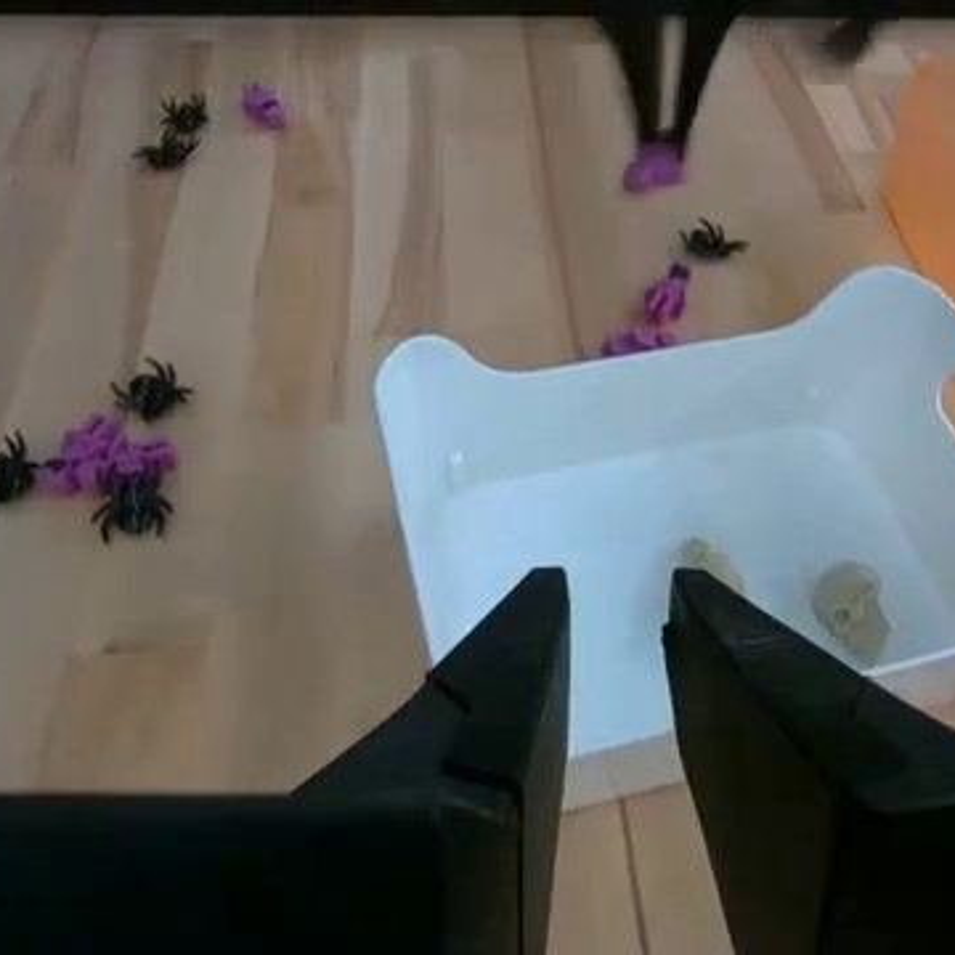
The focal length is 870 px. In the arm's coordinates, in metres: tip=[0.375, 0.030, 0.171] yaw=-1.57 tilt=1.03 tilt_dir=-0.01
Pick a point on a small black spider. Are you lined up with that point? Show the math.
Small black spider: at (131, 513)
Going straight down, the gripper lands at: (578, 918)
Gap right in the image: about -0.162 m
Gap up in the image: about 0.128 m
Image right, in the arm's axes = (cos(yaw), sin(yaw)) = (cos(-1.57), sin(-1.57)) = (0.001, -1.000)
Image up, in the arm's axes = (-sin(yaw), cos(yaw)) = (1.000, 0.001)
Move = gap right * image right + gap up * image up = -0.162 * (0.001, -1.000) + 0.128 * (1.000, 0.001) = (0.128, 0.162) m
Target = tip + move = (0.375, 0.030) + (0.128, 0.162) = (0.503, 0.192) m
Distance to move = sqrt(0.128^2 + 0.162^2) = 0.206 m
Lined up (within 0.02 m)? 0.206 >= 0.02, so no
